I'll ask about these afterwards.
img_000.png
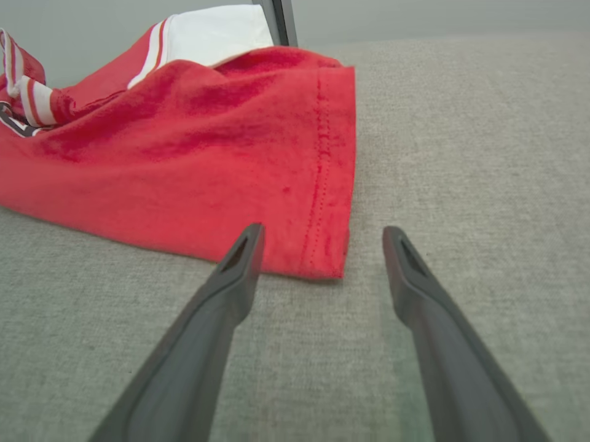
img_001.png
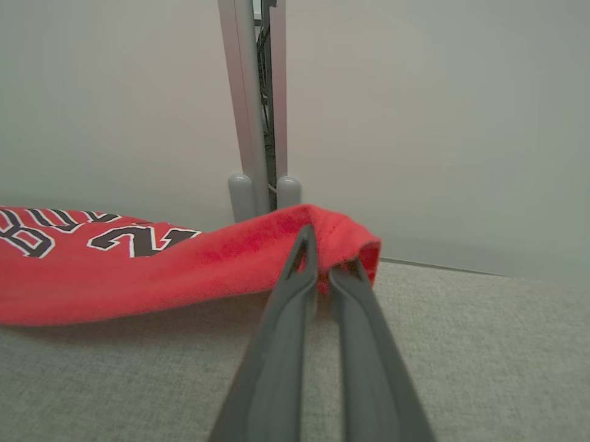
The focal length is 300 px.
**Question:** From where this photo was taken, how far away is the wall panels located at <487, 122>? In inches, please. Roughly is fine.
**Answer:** Estimated at 14 inches.

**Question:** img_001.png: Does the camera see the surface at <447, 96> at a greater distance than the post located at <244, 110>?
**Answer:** No.

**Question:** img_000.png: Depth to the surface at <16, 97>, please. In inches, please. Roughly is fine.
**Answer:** Looks like 8 inches.

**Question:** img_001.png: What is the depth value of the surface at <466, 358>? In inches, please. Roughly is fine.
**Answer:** Looks like 6 inches.

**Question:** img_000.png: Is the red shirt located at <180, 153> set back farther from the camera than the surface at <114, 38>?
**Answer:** No.

